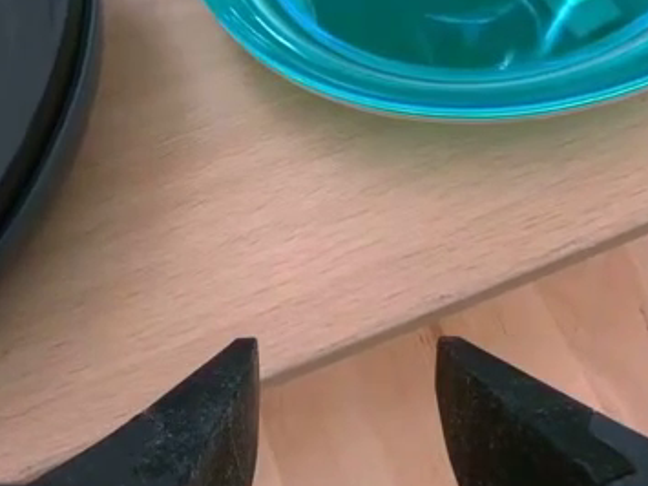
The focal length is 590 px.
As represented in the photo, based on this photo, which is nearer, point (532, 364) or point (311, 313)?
point (311, 313)

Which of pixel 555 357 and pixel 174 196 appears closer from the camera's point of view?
pixel 174 196

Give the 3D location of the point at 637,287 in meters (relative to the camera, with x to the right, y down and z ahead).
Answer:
(0.135, 0.019, 0.261)

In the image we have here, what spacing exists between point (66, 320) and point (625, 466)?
4.87 inches

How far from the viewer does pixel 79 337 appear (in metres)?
0.140

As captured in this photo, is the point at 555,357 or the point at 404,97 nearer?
the point at 404,97

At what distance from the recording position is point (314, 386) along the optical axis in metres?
0.267

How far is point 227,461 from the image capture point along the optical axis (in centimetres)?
7.6

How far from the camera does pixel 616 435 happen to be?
0.231 ft

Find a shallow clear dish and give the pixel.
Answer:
[504,8]

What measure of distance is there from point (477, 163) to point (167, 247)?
0.252 ft

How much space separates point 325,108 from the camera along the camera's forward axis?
5.97 inches

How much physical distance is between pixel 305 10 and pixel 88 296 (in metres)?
0.091

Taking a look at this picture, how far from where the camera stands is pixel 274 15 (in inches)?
5.84

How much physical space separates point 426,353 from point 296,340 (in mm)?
146

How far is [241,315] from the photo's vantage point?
0.444 ft

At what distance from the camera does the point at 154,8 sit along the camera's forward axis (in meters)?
0.173

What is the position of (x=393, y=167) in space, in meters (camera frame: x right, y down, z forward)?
(0.016, -0.018, 0.143)
